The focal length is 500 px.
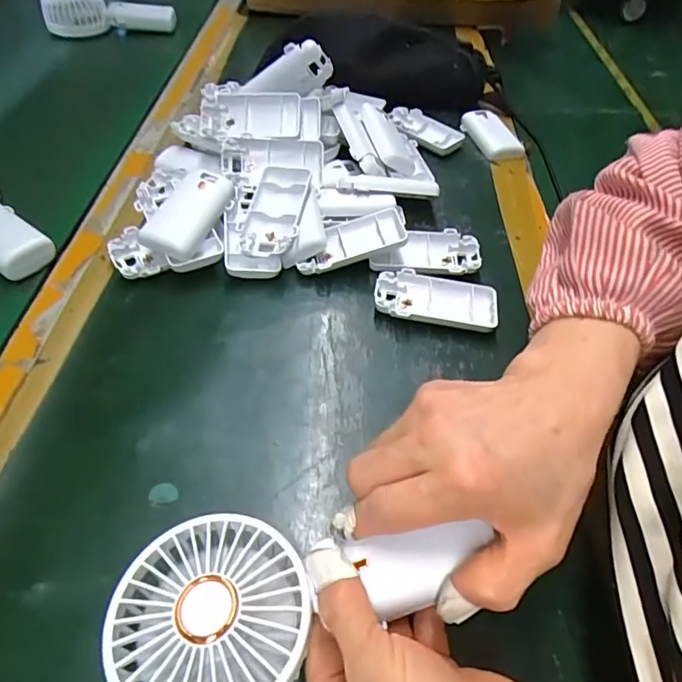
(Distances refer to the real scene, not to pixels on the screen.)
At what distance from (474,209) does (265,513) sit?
0.357 meters

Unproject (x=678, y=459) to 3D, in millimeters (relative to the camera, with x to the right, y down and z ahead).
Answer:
(141, 50, 209)

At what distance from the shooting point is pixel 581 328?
0.251 meters

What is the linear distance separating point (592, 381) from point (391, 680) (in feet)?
0.489

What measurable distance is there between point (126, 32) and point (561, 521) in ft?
3.170

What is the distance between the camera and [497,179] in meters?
0.539

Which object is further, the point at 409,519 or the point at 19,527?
the point at 19,527

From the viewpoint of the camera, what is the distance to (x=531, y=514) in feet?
0.657

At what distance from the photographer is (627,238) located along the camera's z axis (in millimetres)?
255

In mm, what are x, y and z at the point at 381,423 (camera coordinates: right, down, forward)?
(27, 55, 334)

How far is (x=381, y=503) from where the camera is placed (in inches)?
8.41

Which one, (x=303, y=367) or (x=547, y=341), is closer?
(x=547, y=341)

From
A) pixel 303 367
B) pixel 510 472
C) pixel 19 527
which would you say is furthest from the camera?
pixel 303 367

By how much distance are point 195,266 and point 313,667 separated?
0.953ft

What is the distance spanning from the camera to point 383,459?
219mm

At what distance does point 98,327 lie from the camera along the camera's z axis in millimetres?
371

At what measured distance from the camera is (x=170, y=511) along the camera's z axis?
0.289 m

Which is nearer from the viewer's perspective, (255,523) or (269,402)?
(255,523)

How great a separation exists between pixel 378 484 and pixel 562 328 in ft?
0.406

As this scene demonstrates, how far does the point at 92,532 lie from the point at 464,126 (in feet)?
1.849

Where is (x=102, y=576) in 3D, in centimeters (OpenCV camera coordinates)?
(-12.5, 12.4, 26.3)

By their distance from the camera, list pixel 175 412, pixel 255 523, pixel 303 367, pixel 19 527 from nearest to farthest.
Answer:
pixel 255 523
pixel 19 527
pixel 175 412
pixel 303 367

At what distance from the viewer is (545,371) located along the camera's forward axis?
237 millimetres
